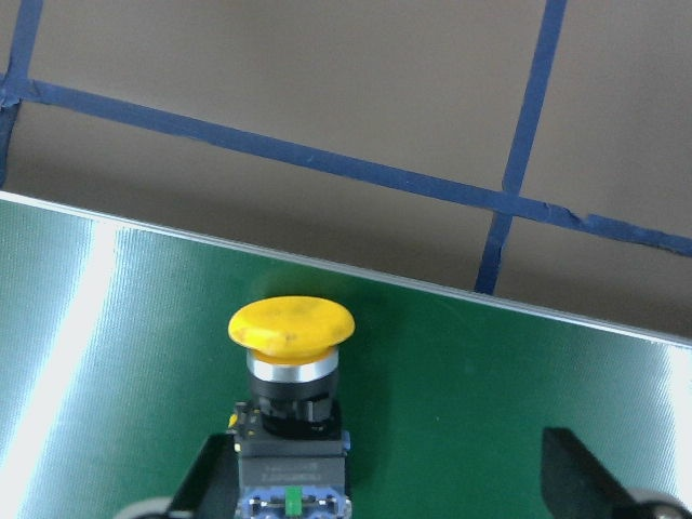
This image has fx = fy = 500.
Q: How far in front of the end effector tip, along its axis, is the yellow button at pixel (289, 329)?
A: about 0.007m
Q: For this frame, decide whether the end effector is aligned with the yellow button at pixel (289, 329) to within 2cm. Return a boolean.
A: false
